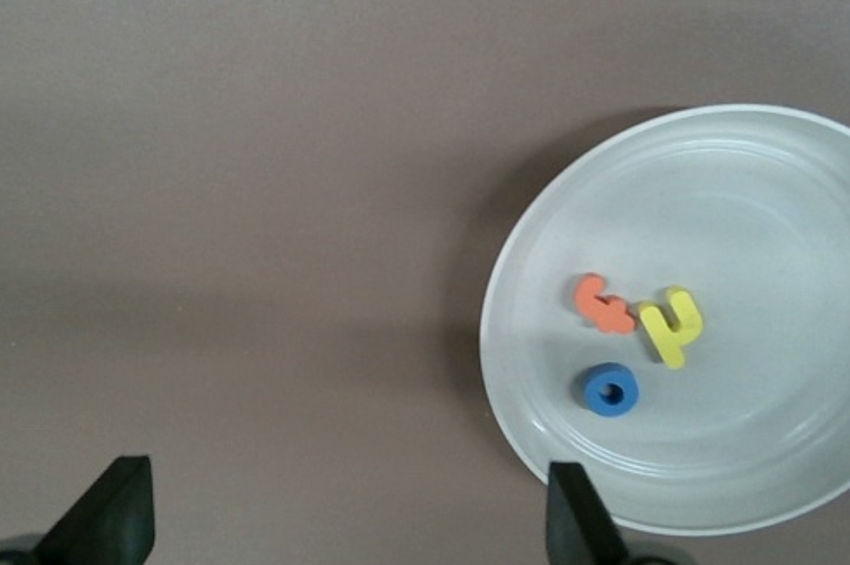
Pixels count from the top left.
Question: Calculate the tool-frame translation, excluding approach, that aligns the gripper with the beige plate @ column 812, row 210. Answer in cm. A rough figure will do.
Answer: 19 to the right, then 5 up

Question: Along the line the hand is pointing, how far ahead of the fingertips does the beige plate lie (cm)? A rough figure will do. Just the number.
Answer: 13

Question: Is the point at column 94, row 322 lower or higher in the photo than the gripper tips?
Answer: higher

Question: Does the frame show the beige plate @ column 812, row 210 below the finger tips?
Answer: no

